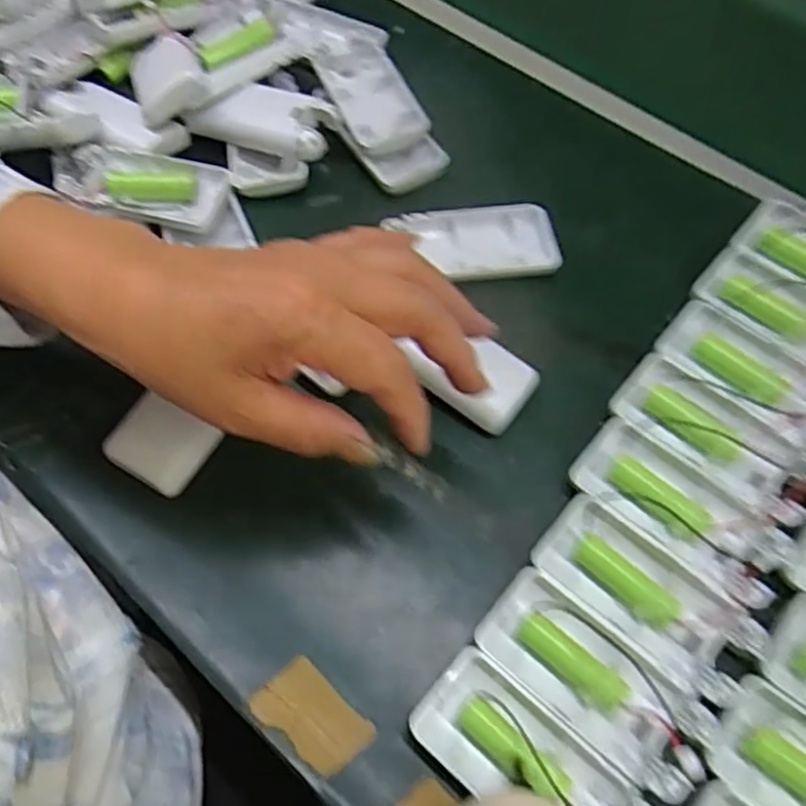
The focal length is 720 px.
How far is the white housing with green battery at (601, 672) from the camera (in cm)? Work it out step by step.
Edge pixels: (495, 605), (699, 781)
Actual size ≈ 11.5 cm
Size in pixels = √((699 − 495)² + (781 − 605)²) = 269 px
Depth = focal length × actual size / size in pixels = 720 × 11.5 / 269 = 30.8 cm
